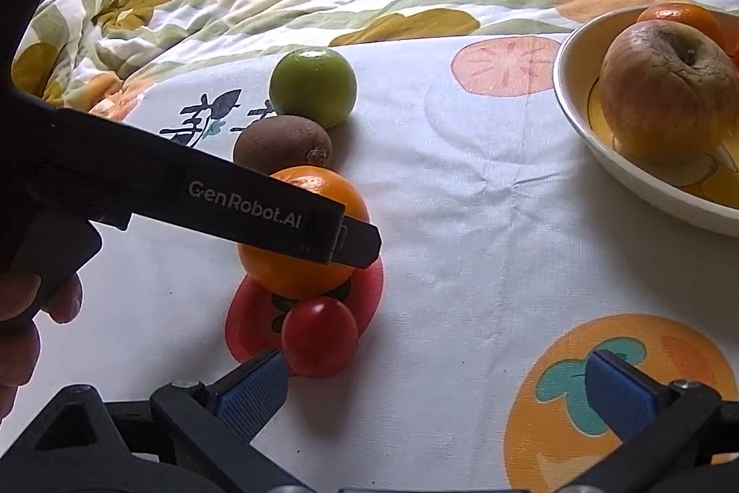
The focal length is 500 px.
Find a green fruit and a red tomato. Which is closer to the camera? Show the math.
Green fruit: at (313, 82), depth ≈ 27.8 cm
Red tomato: at (320, 337), depth ≈ 18.8 cm
Compare the depths: 18.8 < 27.8
Closer to the camera: red tomato
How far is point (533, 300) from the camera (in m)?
0.207
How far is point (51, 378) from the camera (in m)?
0.218
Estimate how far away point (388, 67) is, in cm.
34.5
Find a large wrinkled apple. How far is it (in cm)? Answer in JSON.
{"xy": [668, 84], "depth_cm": 18.9}
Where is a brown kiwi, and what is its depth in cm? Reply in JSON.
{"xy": [269, 145], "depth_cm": 25.6}
